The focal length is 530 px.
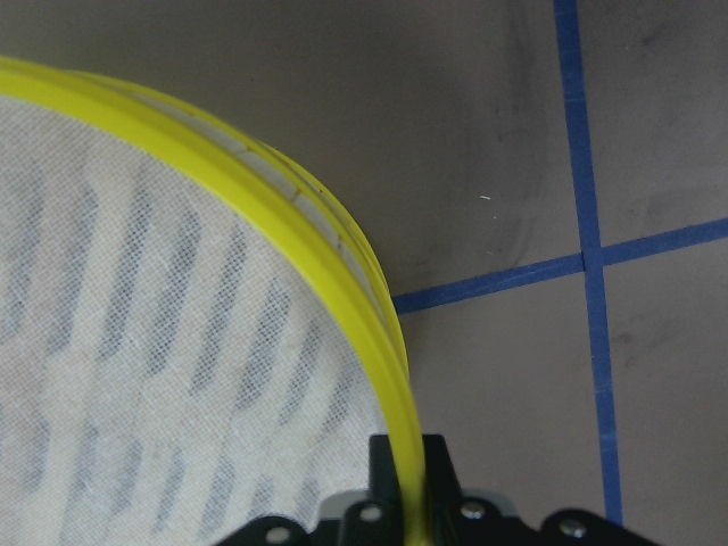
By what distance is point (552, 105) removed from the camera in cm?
23.7

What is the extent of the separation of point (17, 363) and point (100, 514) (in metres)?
0.055

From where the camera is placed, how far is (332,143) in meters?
0.233

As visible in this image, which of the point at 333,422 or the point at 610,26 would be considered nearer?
the point at 333,422

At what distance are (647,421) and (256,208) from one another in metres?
0.269

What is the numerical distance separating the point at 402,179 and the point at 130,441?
0.152 meters

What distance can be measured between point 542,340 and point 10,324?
0.225 meters

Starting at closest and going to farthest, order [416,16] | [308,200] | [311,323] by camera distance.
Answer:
[308,200] → [311,323] → [416,16]

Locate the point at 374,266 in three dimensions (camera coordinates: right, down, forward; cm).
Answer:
(0.2, -0.1, 24.1)

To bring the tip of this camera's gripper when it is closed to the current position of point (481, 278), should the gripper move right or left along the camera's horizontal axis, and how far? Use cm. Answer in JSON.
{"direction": "right", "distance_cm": 4.3}

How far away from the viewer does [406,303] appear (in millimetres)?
257

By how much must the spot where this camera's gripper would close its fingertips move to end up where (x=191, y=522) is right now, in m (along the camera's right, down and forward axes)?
(-0.067, 0.019, 0.005)

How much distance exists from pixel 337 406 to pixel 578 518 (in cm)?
7.1

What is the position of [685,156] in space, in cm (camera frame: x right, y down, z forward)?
(14.9, -5.4, 24.8)

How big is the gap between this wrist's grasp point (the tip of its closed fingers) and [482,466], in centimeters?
14.5

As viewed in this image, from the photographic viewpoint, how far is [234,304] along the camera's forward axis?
0.146m

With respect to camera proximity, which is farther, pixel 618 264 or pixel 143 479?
pixel 618 264

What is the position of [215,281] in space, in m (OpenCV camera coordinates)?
(-0.043, 0.003, 0.144)

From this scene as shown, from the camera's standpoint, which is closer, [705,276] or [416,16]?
[416,16]

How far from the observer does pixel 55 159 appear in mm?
130

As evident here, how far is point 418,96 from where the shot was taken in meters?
0.231

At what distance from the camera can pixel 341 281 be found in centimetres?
11.5

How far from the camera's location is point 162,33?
21.6 centimetres

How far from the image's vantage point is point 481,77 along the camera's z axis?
23.1cm

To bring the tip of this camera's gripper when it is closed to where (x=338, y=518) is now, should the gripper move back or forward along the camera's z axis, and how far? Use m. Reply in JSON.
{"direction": "back", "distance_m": 0.042}

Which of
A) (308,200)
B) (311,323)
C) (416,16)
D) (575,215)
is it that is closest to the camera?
(308,200)

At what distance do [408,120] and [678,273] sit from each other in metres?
0.158
